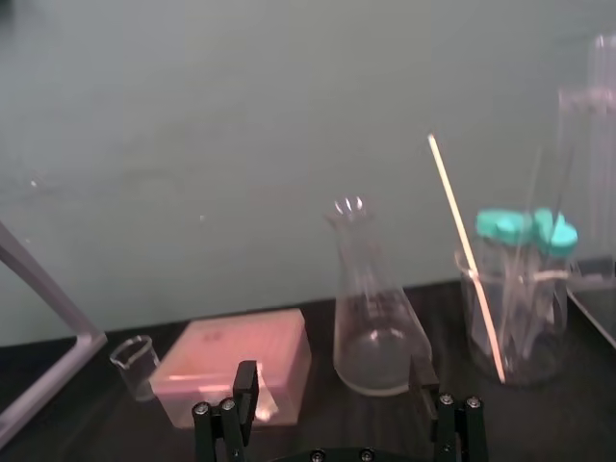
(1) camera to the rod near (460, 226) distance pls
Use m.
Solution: 0.298 metres
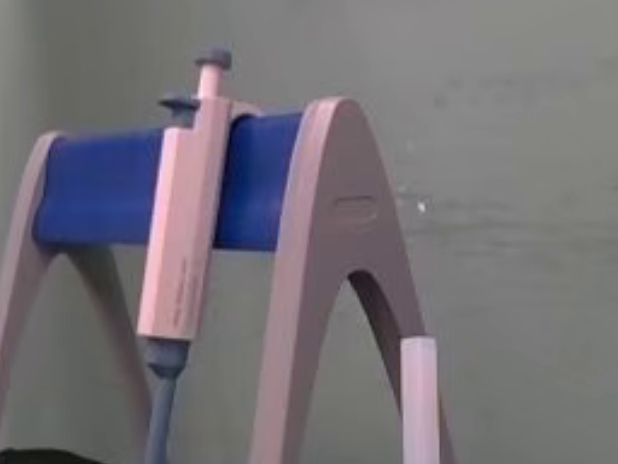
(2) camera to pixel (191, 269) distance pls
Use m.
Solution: 0.465 metres
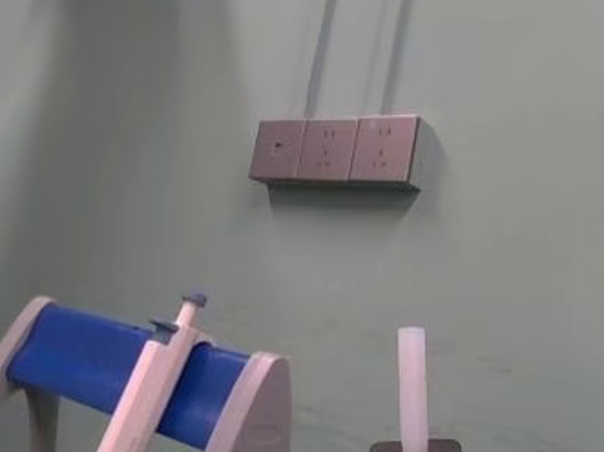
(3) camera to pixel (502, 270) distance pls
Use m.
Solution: 0.800 metres
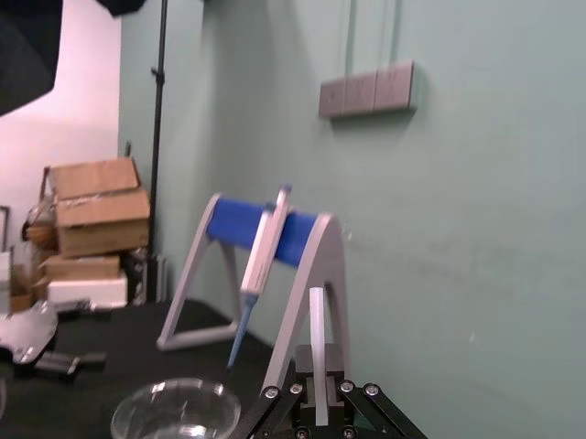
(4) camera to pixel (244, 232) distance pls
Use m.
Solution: 0.563 metres
